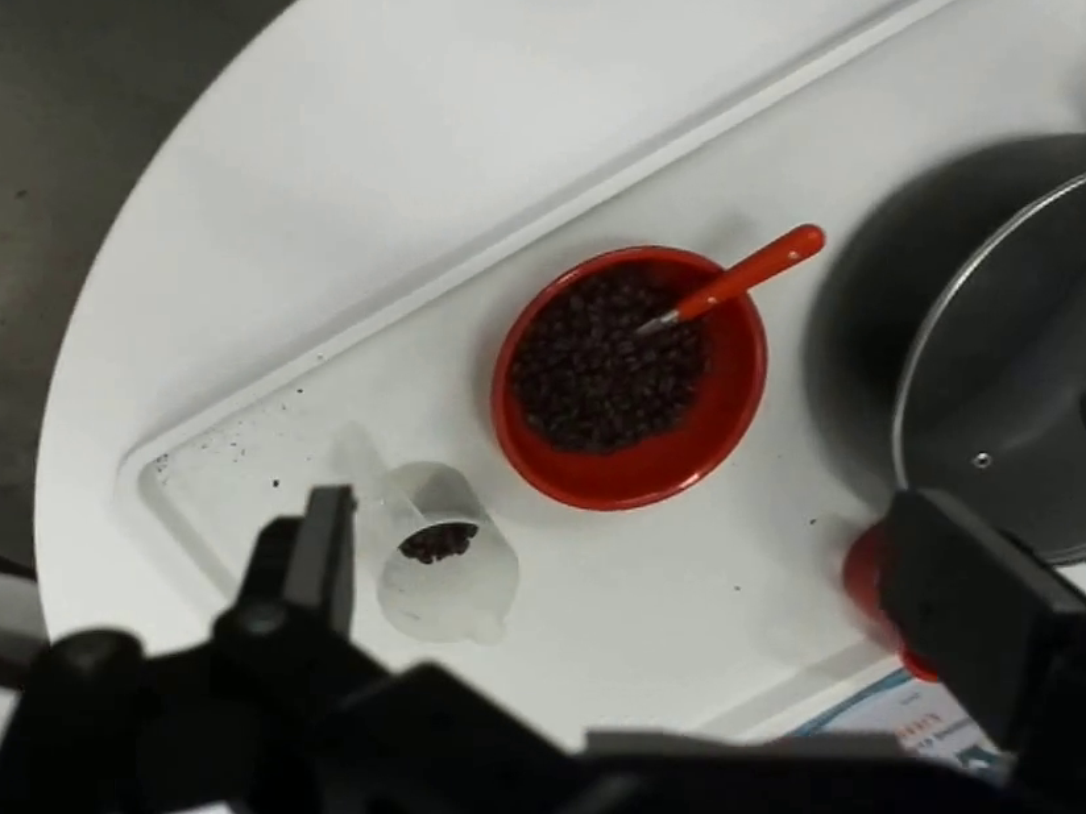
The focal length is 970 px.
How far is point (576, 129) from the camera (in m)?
0.539
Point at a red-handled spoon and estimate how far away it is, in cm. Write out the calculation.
Location: (754, 270)
Endpoints: (640, 332), (822, 232)
Apparent size = √((822 − 640)² + (332 − 232)²) = 208 px
Physical size ≈ 11.7 cm
Depth = focal length × physical size ÷ apparent size = 970 × 11.7 ÷ 208 = 54.6 cm
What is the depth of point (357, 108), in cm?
51.7
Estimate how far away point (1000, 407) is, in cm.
53.1
